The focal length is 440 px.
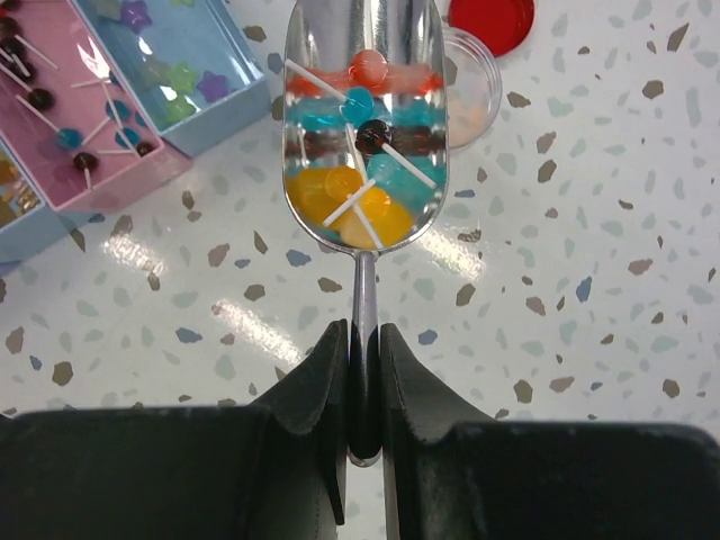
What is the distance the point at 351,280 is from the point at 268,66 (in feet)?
0.56

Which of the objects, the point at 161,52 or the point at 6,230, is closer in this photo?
the point at 6,230

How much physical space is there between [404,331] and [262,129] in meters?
0.19

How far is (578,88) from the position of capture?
351 millimetres

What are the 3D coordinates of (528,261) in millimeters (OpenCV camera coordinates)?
(130, -13, 361)

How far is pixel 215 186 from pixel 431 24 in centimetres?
22.8

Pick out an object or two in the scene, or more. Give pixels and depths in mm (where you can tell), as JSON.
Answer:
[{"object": "candies", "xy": [358, 197], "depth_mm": 143}, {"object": "small clear round jar", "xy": [482, 96]}, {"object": "shiny metal scoop", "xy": [360, 281], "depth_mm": 139}, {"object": "long blue-and-pink compartment tray", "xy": [225, 133], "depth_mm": 314}, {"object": "flat round red lid", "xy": [492, 20], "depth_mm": 337}]

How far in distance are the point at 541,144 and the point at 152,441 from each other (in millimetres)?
374

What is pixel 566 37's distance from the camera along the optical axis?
0.35 meters

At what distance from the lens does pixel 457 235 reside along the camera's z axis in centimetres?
35.2

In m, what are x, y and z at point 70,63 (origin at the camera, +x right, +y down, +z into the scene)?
(-0.209, -0.150, 0.307)

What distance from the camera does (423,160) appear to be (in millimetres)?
145

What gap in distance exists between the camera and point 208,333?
0.34 metres

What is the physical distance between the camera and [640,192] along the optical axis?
1.198 ft

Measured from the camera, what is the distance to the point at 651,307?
0.38 metres

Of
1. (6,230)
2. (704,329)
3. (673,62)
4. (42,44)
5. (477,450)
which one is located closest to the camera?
(477,450)

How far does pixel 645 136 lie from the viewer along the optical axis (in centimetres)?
36.1

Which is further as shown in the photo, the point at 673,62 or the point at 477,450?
the point at 673,62
